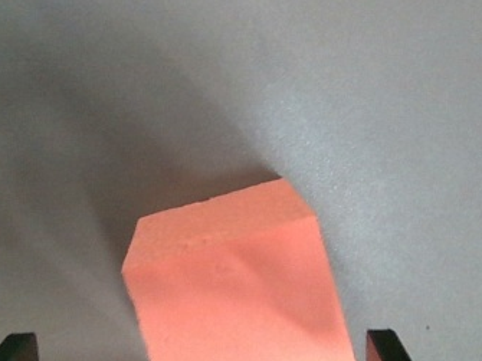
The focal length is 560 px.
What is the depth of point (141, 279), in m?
0.16
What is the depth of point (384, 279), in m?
0.23
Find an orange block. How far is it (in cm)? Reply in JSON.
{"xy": [229, 279], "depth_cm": 16.0}
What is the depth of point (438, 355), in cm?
22.9
